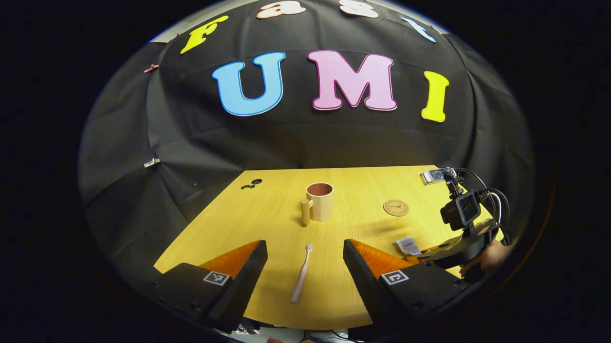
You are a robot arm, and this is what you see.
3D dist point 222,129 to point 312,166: 48 cm.
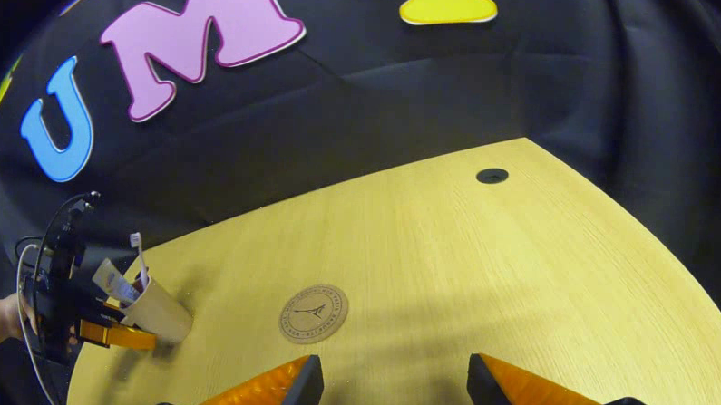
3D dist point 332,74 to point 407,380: 49 cm.
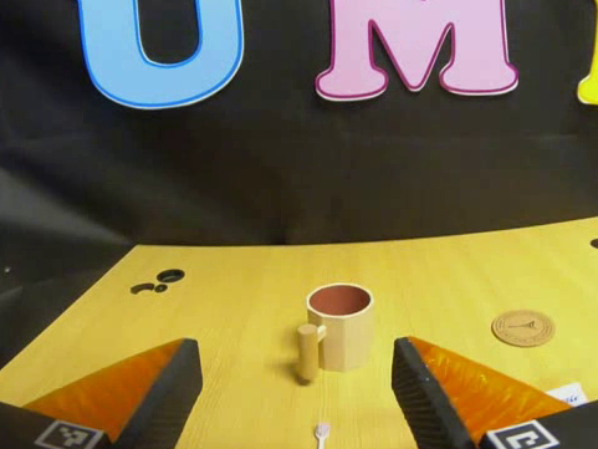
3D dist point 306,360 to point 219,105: 46 cm.
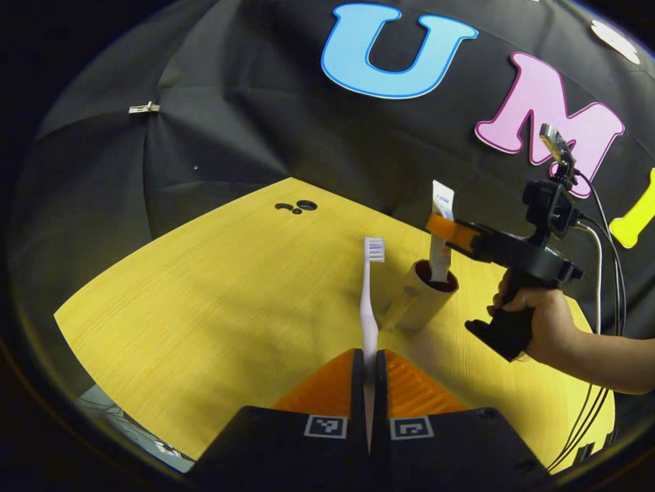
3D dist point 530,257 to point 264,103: 65 cm.
